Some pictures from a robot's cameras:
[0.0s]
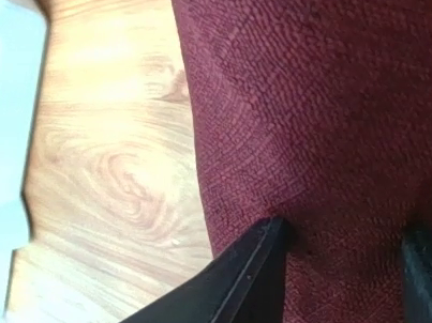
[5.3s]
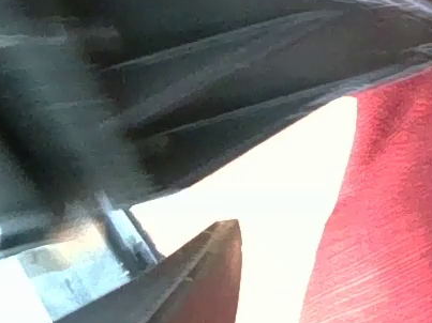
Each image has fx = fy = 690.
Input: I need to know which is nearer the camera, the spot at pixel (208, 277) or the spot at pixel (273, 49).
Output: spot at pixel (208, 277)
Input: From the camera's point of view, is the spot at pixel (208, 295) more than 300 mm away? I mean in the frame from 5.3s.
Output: No.
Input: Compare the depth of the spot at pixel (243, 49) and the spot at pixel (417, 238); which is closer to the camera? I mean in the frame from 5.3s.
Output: spot at pixel (243, 49)
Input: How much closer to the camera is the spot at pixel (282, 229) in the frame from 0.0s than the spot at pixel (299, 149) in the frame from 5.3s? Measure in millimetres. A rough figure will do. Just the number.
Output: 116
